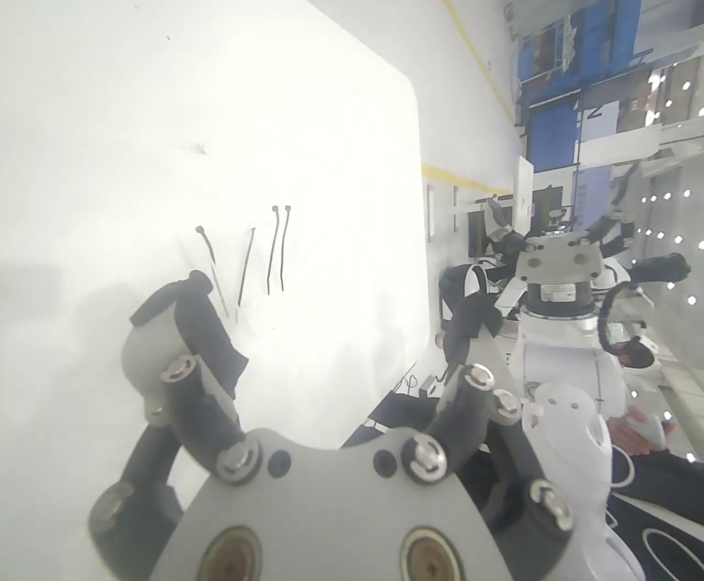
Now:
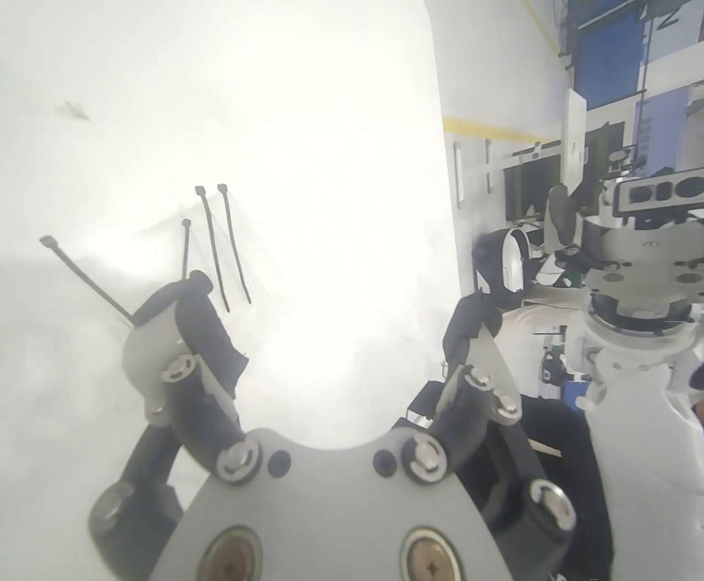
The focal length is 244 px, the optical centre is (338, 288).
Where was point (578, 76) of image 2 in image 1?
[529, 144]
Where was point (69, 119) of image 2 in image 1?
[197, 154]
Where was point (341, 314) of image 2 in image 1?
[343, 313]
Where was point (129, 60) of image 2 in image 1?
[233, 119]
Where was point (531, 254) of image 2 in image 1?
[489, 289]
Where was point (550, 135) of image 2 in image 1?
[505, 189]
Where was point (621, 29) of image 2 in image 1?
[561, 114]
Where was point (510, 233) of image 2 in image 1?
[471, 268]
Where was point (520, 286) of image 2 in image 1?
hidden
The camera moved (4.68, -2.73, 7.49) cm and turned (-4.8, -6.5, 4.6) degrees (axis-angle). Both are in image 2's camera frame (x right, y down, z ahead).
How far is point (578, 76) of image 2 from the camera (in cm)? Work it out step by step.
Match in image 1: (529, 144)
Lens distortion: small
With the camera's turn undone = (529, 144) rotated by (4.8, 6.5, -4.6) degrees = (577, 78)
Disparity in y = 78 - 76 = 2 px, too small to triangulate
Estimated depth ≈ 365.1 cm
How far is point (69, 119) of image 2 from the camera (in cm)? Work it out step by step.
Match in image 1: (197, 154)
Lens distortion: small
With the camera's turn undone = (197, 154) rotated by (4.8, 6.5, -4.6) degrees = (215, 146)
Disparity in x = 215 - 69 = 146 px
Pixels from centre = 215 - 338 = -123 px
Depth = (focal length × move right - pixels from centre × move ahead) / disparity = (244 × 4.68 - (-123) × 7.49) / 146 = (1141.92 - (-921.27)) / 146 = 2063.19 / 146 = 14.1 cm
